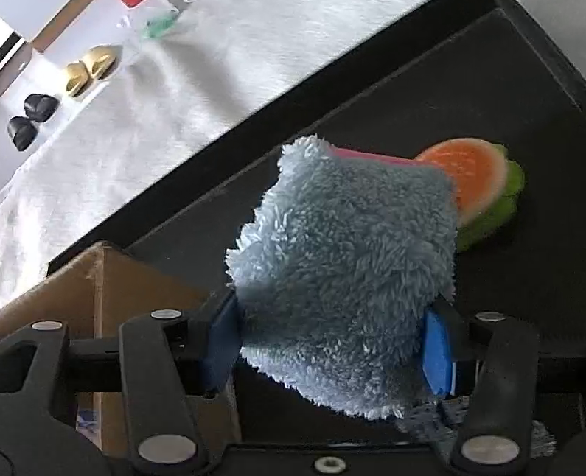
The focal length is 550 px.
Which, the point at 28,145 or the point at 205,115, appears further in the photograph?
the point at 28,145

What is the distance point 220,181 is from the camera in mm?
360

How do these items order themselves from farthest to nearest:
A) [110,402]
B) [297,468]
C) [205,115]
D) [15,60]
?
[15,60]
[205,115]
[110,402]
[297,468]

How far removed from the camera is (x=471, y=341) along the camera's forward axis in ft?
0.311

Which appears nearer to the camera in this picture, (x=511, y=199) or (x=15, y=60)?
(x=511, y=199)

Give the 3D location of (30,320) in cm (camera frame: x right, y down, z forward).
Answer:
(-14.6, 5.0, 28.1)

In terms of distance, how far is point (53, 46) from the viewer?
2.255 m

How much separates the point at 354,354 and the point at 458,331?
2.7cm

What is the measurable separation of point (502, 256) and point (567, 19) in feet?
0.452

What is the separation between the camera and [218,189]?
0.362m

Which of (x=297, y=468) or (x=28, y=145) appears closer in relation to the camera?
(x=297, y=468)

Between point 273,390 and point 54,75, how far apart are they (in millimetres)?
2148

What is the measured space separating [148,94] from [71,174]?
11.9 cm

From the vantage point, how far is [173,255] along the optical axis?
0.364 metres

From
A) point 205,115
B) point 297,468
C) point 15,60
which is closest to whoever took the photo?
point 297,468

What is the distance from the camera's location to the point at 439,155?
0.765 feet

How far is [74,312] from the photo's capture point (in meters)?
0.279

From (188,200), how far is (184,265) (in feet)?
0.154

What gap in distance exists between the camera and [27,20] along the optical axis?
221.3 centimetres

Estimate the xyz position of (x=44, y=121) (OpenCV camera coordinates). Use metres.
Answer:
(-0.933, -0.407, 1.866)

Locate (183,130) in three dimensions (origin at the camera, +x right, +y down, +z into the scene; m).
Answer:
(-0.091, -0.087, 0.439)

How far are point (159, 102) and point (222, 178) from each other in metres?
0.169

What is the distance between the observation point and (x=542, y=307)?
0.206m
